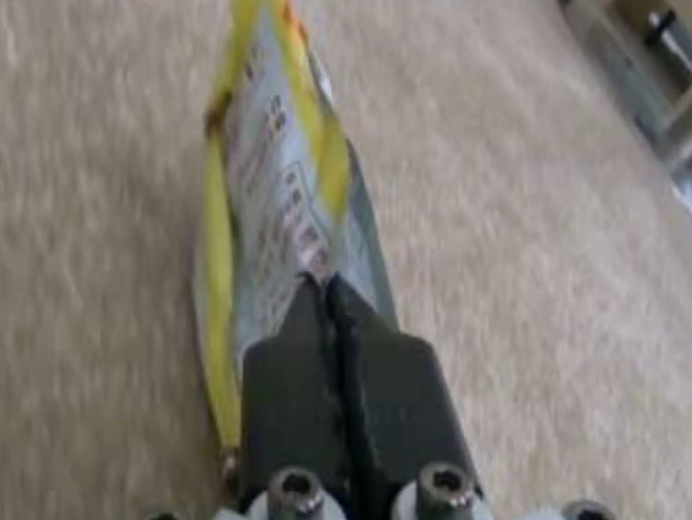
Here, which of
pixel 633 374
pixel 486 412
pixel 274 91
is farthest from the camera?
pixel 633 374

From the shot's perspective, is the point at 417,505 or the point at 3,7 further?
the point at 3,7

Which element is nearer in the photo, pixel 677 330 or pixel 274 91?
pixel 274 91

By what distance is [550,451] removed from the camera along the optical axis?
0.890ft

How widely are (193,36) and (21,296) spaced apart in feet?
0.399

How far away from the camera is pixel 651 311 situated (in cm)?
49.9

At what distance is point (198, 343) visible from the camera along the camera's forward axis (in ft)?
0.529

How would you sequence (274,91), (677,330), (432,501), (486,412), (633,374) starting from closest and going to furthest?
1. (432,501)
2. (274,91)
3. (486,412)
4. (633,374)
5. (677,330)

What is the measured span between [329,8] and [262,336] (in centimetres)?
22.1

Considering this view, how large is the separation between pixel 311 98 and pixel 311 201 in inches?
0.73

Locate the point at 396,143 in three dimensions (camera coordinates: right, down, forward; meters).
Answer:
(0.023, -0.040, 0.317)

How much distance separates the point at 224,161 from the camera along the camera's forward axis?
0.540 feet

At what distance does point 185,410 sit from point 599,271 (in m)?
0.368

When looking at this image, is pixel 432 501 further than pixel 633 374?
No

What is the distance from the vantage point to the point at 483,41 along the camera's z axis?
554 millimetres

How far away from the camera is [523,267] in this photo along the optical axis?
13.99 inches

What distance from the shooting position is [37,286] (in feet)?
0.442

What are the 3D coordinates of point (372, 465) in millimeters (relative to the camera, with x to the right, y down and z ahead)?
(4, 23, 100)

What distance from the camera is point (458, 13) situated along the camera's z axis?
545mm

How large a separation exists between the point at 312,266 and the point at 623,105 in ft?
2.906

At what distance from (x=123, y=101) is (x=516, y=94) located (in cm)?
41.0

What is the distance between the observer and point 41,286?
0.444 feet

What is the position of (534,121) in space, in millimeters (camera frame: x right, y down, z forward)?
(144, -80, 545)
